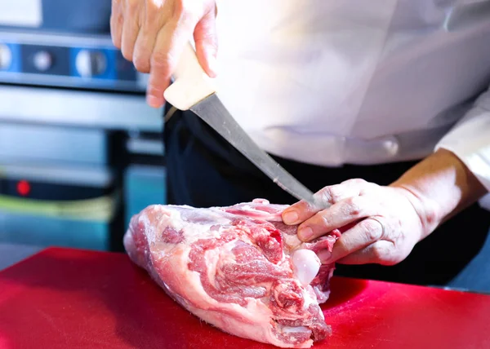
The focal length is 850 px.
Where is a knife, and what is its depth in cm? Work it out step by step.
Position in the image: (222, 121)
Edges: (175, 70), (312, 204)
Apparent size = √((312 - 175)² + (204 - 70)²) = 192 px
Physical size ≈ 19.0 cm
Depth = focal length · physical size / apparent size = 850 · 19.0 / 192 = 84.1 cm
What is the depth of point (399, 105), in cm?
99.1
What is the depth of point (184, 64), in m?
0.843
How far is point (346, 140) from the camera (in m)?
1.002
